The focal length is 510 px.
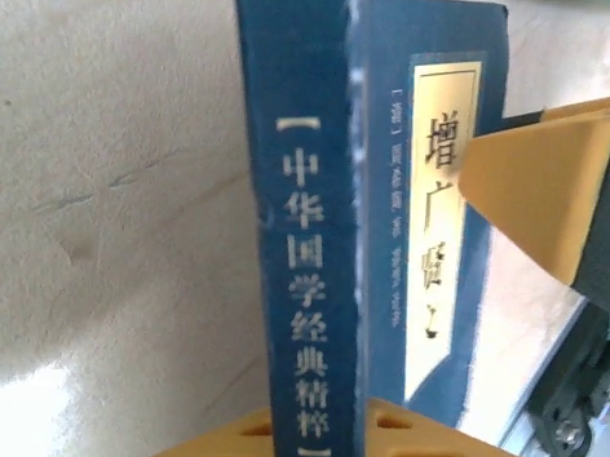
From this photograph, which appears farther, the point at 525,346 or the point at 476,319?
the point at 525,346

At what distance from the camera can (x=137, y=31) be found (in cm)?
10.0

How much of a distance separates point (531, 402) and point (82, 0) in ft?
0.87

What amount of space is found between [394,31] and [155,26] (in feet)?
0.16

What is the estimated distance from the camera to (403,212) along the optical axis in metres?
0.12

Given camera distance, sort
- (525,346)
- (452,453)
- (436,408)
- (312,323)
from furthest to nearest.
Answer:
1. (525,346)
2. (436,408)
3. (452,453)
4. (312,323)

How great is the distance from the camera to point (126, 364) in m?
0.11

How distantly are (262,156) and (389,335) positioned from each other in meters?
0.09

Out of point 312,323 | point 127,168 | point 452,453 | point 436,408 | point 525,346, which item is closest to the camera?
point 312,323

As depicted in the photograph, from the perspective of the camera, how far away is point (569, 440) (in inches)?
10.93

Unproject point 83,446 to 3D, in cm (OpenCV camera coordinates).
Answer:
(-4.9, 4.8, 11.1)

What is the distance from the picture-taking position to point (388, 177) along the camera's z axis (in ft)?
0.37

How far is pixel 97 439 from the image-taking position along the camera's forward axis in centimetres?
11.3

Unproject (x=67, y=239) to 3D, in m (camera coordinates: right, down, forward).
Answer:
(-0.047, 0.002, 0.100)

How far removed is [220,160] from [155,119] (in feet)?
0.06

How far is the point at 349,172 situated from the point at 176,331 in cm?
8.8

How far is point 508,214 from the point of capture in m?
0.12

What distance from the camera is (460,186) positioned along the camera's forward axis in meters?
0.13

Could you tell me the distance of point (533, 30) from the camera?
183mm

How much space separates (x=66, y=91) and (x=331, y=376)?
77 millimetres

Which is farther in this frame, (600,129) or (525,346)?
(525,346)

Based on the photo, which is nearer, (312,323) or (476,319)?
(312,323)

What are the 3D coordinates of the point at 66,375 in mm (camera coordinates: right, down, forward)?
(-50, 31, 106)
